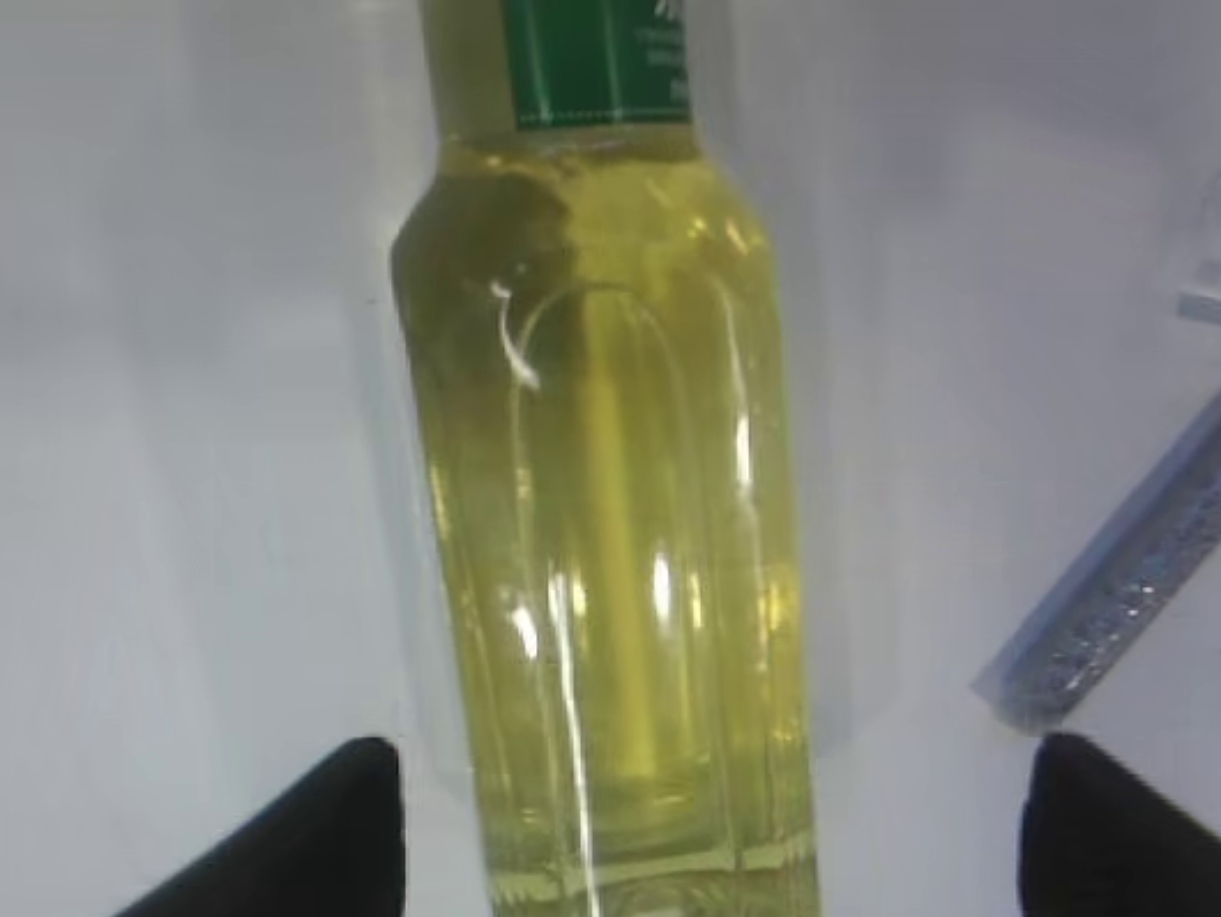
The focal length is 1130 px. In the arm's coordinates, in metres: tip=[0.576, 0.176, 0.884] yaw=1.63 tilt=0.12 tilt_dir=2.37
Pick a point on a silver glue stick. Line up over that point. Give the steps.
Silver glue stick: pixel (1178, 542)
Where the gripper would land: (675, 605)
Offset right in the image ≈ 0.111 m
Offset up in the image ≈ -0.009 m (as if seen from straight overhead; perspective puts the point's pixel above the landing spot)
Image right, in the arm's axes = (cos(yaw), sin(yaw)) = (cos(1.63), sin(1.63)) = (-0.059, 0.998)
Image up, in the arm's axes = (-sin(yaw), cos(yaw)) = (-0.998, -0.059)
Move = offset right · image right + offset up · image up = 0.111 · (-0.059, 0.998) + (-0.009) · (-0.998, -0.059) = (0.002, 0.111) m
Target = tip + move = (0.576, 0.176) + (0.002, 0.111) = (0.578, 0.287) m
Length of the move = √(0.002² + 0.111²) = 0.111 m
Lined up before moving (within 0.02 m)? 0.111 ≥ 0.02, so no
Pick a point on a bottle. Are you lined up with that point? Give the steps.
Bottle: pixel (607, 556)
Where the gripper would land: (675, 605)
Offset right in the image ≈ -0.011 m
Offset up in the image ≈ 0.009 m
Image right, in the arm's axes = (cos(yaw), sin(yaw)) = (cos(1.63), sin(1.63)) = (-0.059, 0.998)
Image up, in the arm's axes = (-sin(yaw), cos(yaw)) = (-0.998, -0.059)
Move = offset right · image right + offset up · image up = -0.011 · (-0.059, 0.998) + 0.009 · (-0.998, -0.059) = (-0.008, -0.012) m
Target = tip + move = (0.576, 0.176) + (-0.008, -0.012) = (0.568, 0.164) m
Length of the move = √((-0.008)² + (-0.012)²) = 0.014 m
Lined up (within 0.02 m)? 0.014 < 0.02, so yes
